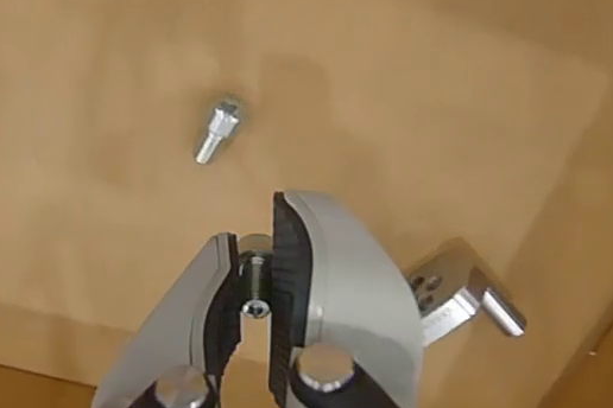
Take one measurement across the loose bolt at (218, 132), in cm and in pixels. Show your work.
Real size ≈ 2.2 cm
Endpoints: (206, 164), (233, 97)
Size in the image = sqrt((233 - 206)^2 + (164 - 97)^2) = 72 px
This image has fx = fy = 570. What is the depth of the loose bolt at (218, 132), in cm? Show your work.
Distance = focal length * real size / size in the image = 570 * 2.2 / 72 = 17.4 cm
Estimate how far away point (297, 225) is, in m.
0.117
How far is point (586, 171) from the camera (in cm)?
17.8
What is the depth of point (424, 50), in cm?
16.3
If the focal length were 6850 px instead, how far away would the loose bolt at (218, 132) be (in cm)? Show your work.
Distance = focal length * real size / size in the image = 6850 * 2.2 / 72 = 209.3 cm
